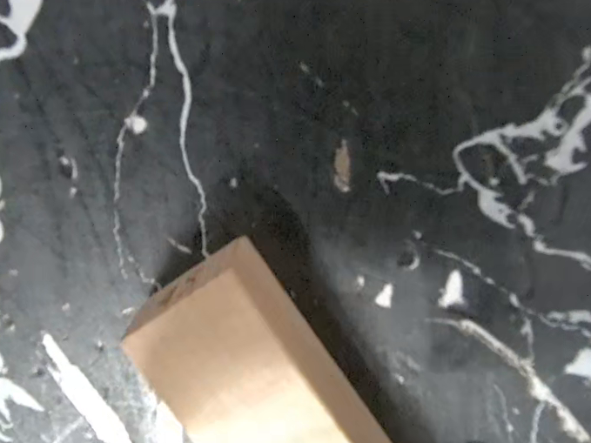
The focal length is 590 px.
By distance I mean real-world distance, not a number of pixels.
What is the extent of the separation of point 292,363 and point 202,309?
0.056 feet

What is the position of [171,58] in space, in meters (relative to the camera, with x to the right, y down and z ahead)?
(-0.022, -0.027, 0.100)

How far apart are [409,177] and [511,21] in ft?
0.096

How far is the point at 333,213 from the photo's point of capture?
0.351ft

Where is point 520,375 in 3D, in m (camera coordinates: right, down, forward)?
(0.042, 0.026, 0.114)

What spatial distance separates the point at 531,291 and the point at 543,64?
38mm

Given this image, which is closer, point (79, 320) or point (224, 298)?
point (224, 298)

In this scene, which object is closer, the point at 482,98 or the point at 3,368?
the point at 482,98

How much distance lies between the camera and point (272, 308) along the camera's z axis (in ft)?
0.337

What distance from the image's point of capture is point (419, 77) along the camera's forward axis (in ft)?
0.315

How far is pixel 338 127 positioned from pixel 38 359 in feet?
0.258

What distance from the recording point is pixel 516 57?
3.66 inches

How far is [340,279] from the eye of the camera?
11.2 centimetres

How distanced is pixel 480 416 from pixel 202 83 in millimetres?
79

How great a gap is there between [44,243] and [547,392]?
10.0 cm

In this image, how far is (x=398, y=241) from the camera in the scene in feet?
0.353

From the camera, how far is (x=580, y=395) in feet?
0.374

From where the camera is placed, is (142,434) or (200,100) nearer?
(200,100)

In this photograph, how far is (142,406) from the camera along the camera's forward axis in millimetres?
128

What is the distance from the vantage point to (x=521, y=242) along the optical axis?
0.343ft

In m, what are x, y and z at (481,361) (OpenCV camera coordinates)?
(0.035, 0.024, 0.114)
